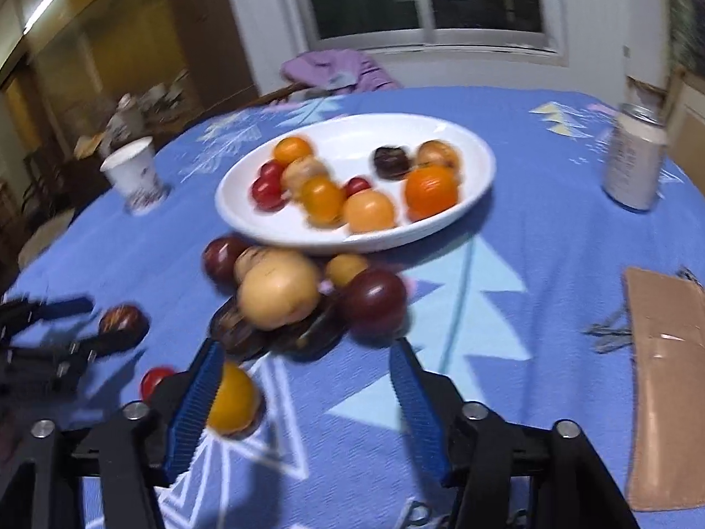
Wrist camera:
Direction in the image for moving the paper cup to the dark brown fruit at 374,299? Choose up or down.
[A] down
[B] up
A
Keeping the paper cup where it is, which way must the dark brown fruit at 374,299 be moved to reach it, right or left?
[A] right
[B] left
B
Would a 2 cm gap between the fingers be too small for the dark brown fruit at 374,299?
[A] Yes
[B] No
A
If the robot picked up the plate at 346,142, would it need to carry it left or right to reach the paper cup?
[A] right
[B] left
B
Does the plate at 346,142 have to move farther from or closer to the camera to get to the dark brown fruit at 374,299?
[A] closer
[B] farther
A
